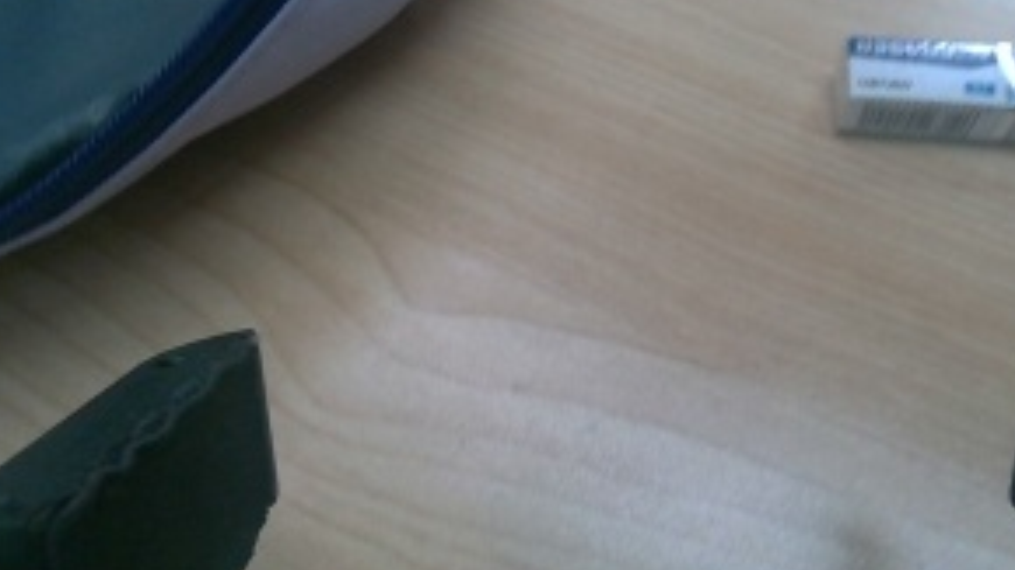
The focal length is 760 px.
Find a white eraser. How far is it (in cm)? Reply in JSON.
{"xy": [957, 92], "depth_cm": 15.2}
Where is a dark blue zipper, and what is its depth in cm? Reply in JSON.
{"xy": [159, 103], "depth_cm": 12.4}
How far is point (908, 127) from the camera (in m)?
0.16
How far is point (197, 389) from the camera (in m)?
0.07
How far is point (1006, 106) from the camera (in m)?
0.15
